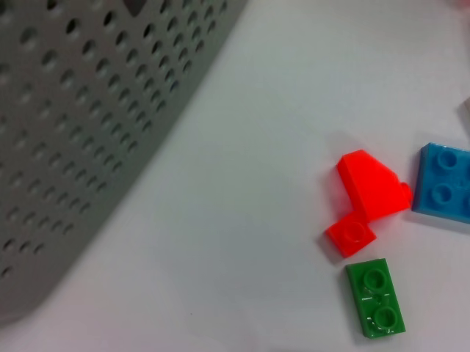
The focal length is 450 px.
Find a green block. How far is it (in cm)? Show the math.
Position in the image: (374, 298)
Opposite edges: (355, 304), (394, 293)
Span in pixels = sqrt((394 - 355)^2 + (304 - 293)^2) = 41 px
Real span ≈ 1.7 cm
Distance = focal length * real span / span in pixels = 450 * 1.7 / 41 = 18.7 cm
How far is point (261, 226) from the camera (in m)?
0.21
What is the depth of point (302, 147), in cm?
21.7
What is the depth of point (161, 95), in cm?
17.8
